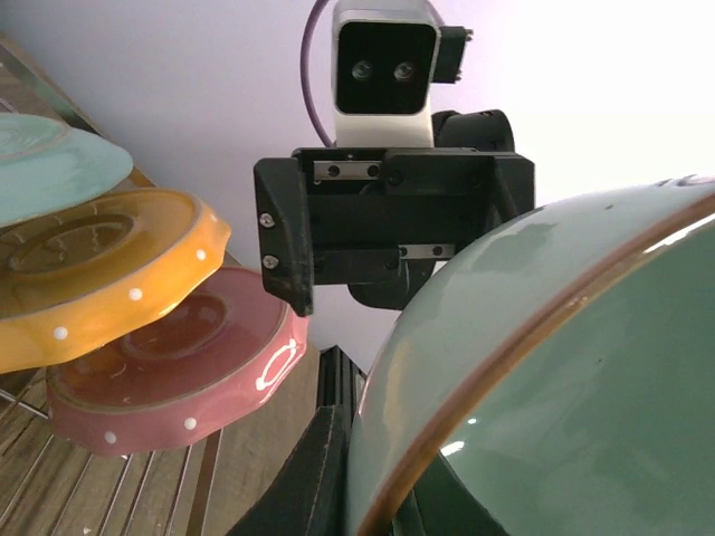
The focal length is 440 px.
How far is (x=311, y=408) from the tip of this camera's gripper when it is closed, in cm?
57.6

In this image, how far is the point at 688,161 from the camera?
0.705 metres

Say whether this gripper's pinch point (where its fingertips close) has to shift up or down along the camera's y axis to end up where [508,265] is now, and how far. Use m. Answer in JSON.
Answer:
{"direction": "up", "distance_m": 0.036}

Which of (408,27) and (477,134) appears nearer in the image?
(408,27)

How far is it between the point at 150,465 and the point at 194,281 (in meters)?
0.206

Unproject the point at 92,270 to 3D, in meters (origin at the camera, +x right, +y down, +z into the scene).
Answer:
(-0.157, -0.001, 0.253)

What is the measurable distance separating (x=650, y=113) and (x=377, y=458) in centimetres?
79.3

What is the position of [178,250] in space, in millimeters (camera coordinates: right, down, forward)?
(-111, -13, 263)

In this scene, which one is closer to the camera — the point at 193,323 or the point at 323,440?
the point at 323,440

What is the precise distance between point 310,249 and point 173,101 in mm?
587

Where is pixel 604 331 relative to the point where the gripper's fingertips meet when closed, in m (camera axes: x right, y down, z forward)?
(0.068, -0.018, 0.027)

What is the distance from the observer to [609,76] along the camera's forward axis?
637mm

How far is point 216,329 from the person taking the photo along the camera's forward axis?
0.320 metres

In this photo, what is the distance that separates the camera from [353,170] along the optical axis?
0.730ft

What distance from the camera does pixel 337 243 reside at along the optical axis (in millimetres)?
231

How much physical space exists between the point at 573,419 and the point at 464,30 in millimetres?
162

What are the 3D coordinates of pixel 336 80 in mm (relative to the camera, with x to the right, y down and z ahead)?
(-11, -83, 190)

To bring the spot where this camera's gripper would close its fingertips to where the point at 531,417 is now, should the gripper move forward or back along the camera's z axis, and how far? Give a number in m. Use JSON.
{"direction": "forward", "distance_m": 0.034}

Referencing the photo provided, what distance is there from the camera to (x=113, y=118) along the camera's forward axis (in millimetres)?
640

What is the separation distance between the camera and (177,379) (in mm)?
281

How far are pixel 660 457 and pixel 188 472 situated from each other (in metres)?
0.389

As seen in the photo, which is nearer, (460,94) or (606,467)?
(606,467)

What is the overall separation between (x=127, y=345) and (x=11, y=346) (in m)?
0.094

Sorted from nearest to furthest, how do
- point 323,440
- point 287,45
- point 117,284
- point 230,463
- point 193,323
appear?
1. point 323,440
2. point 117,284
3. point 193,323
4. point 230,463
5. point 287,45

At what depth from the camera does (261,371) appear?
0.935ft

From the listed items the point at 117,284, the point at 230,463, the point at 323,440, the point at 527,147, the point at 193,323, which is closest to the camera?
the point at 323,440

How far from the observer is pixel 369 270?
231mm
